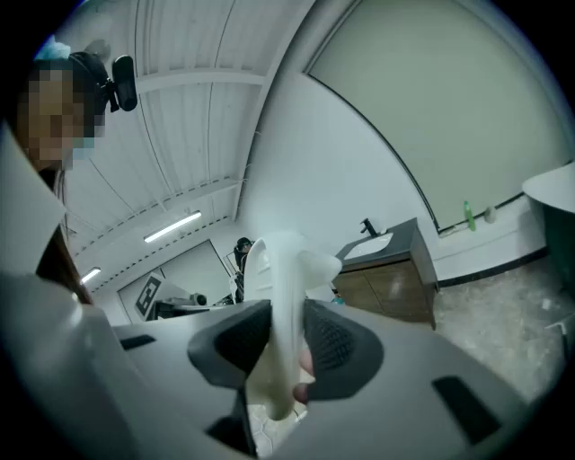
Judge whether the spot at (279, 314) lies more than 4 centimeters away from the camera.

Yes

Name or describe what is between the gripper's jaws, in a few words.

a smooth white object

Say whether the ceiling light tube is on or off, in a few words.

on

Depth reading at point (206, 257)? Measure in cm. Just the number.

352

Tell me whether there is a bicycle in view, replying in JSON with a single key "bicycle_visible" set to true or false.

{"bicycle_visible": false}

